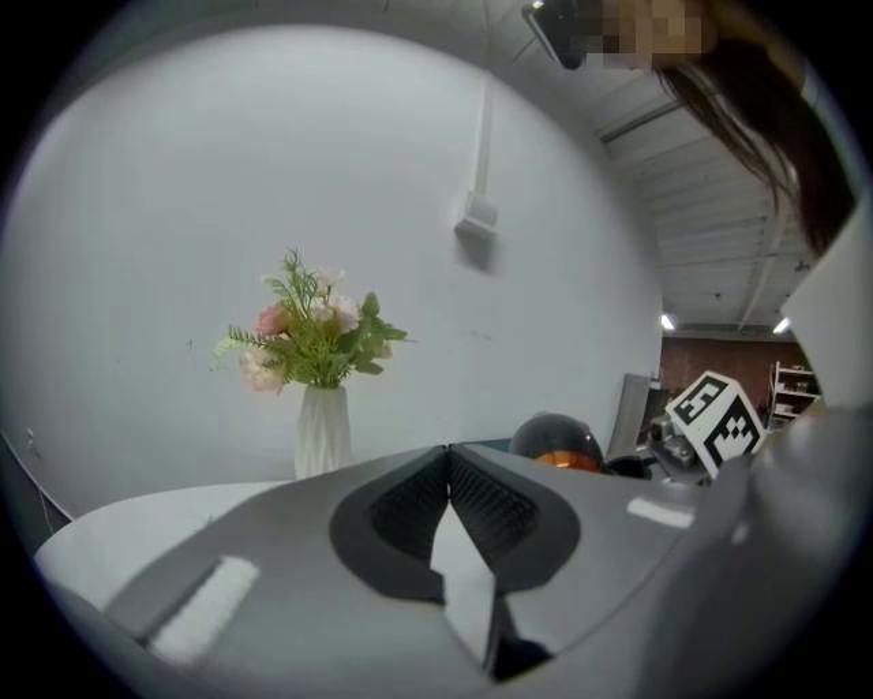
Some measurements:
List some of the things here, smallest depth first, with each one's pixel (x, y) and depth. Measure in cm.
1. artificial flower bouquet: [315, 335]; 17.5 cm
2. white vase: [323, 428]; 20.6 cm

